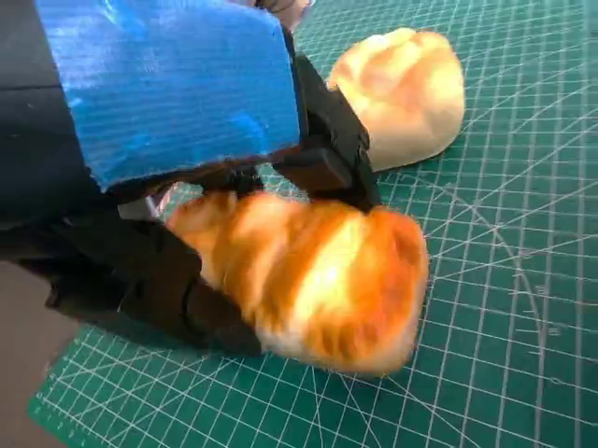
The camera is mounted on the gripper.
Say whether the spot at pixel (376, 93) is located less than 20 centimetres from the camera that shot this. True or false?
True
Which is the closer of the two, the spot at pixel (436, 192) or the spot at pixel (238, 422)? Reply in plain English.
Pretty sure it's the spot at pixel (238, 422).
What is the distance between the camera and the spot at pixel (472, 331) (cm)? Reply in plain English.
It's 13.0 centimetres away.
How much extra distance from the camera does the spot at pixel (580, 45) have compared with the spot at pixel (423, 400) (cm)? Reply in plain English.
by 7.4 centimetres
